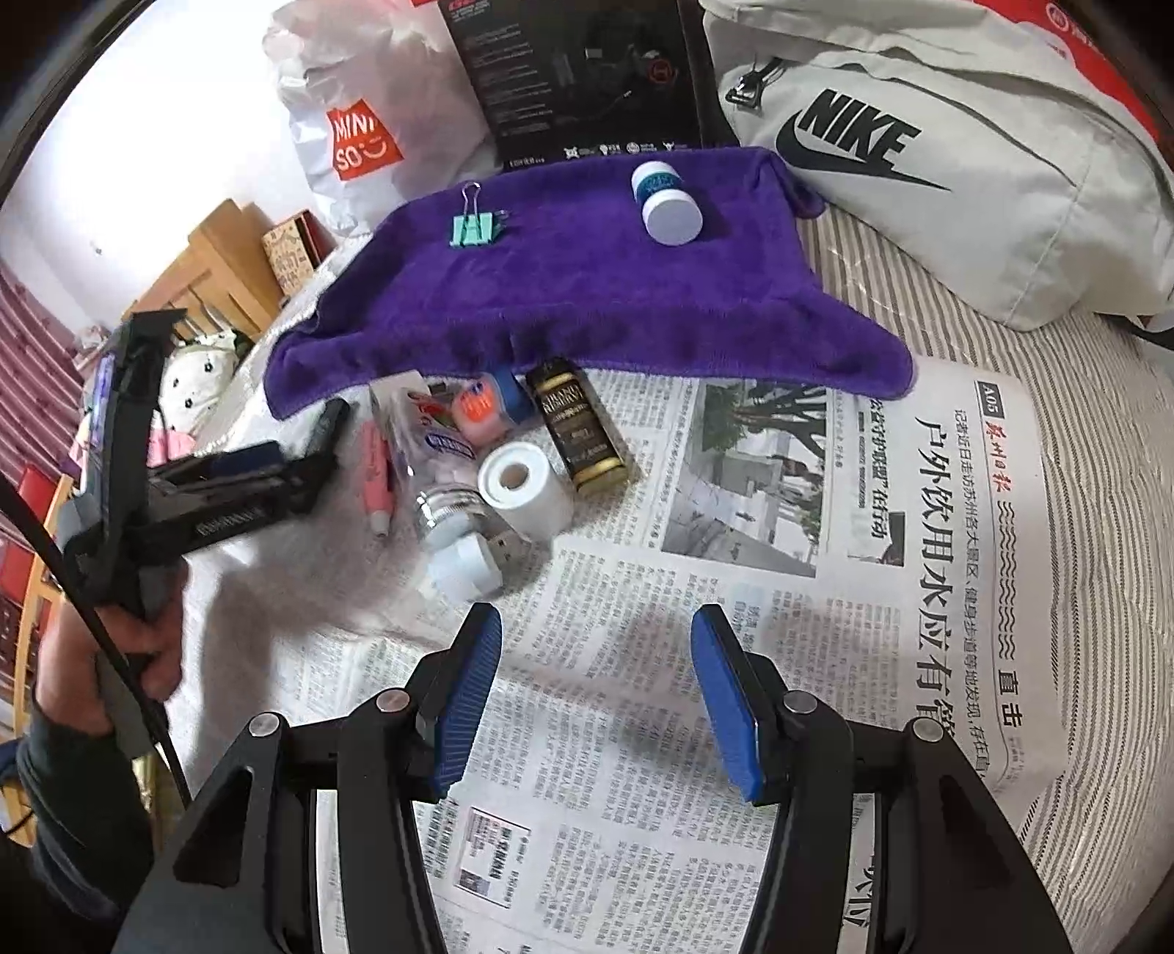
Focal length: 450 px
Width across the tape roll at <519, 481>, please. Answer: roughly 2.5 centimeters
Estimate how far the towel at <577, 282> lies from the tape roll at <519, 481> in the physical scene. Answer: 14.9 centimeters or so.
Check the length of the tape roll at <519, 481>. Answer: 4.1 centimeters.
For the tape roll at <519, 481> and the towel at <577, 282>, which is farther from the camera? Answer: That's the towel.
